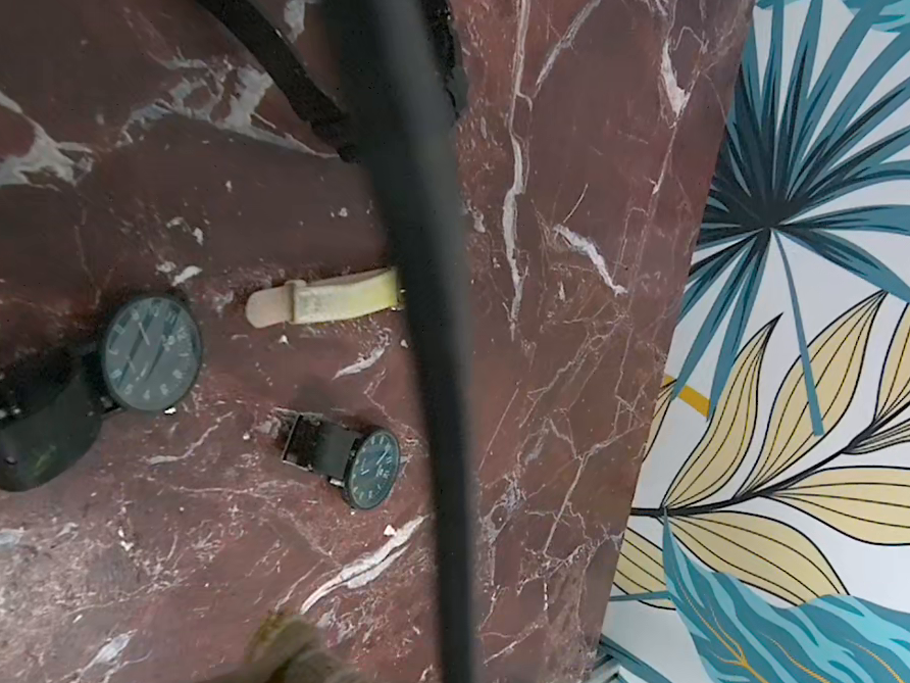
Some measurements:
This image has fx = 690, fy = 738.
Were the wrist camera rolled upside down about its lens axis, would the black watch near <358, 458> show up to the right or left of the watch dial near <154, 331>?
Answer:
left
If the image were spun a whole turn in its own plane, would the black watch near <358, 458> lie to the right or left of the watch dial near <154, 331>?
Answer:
right
